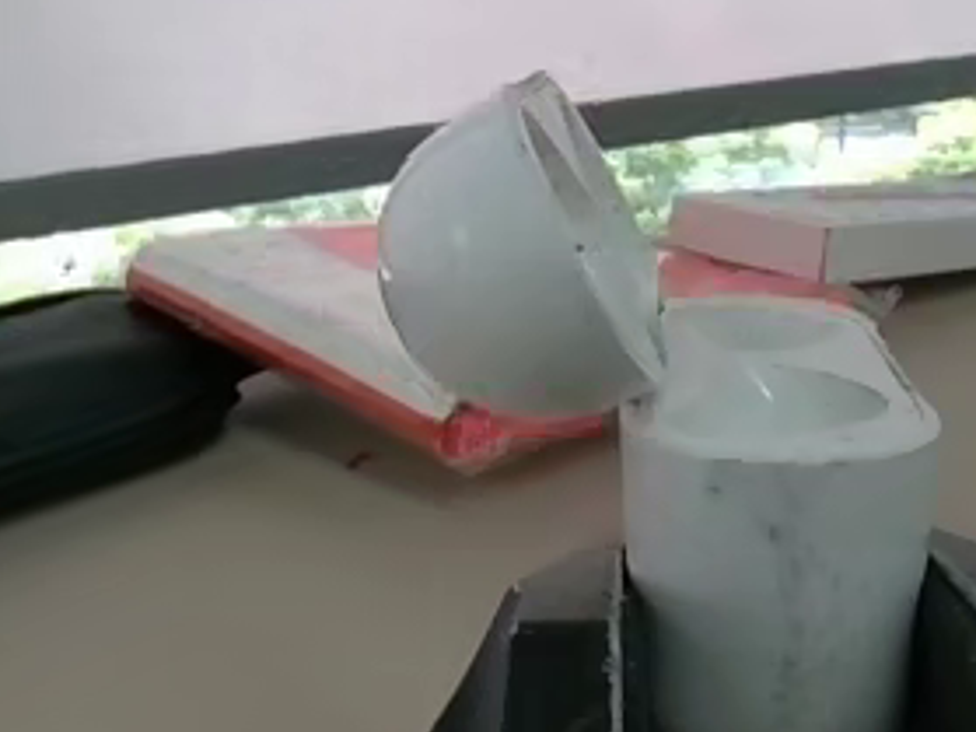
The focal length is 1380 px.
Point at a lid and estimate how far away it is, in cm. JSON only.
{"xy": [512, 257], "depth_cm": 8.0}
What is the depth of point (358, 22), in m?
0.71
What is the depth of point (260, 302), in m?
0.41
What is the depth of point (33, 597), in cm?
34.5
